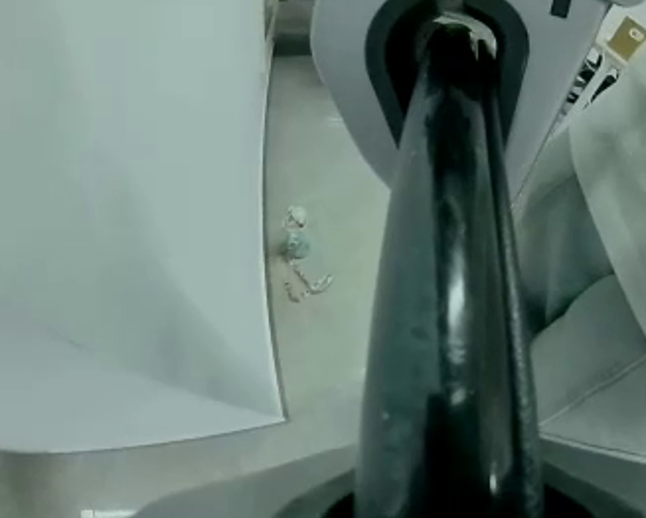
1. camera to the spot at pixel 323,252 distance pls
approx. 46.3 in
2. Which one is more distant from the lens: the spot at pixel 293,44 or the spot at pixel 271,358?
the spot at pixel 293,44
3. Which is the closer of the two, the spot at pixel 293,171 or the spot at pixel 380,80?
the spot at pixel 380,80
4. Depth estimate for the spot at pixel 275,62, please.
approx. 77.3 in
5. Is the separation between the spot at pixel 362,252 and the camera under 20 in?
no
6. what's the real distance the spot at pixel 323,252 to the spot at pixel 293,171
approx. 17.9 in
7. I'm wondering how far the spot at pixel 275,62 is from the spot at pixel 271,358.
approx. 76.4 in
8. Length of the straight line joining the spot at pixel 362,252 and the spot at pixel 293,44?
approx. 70.2 in
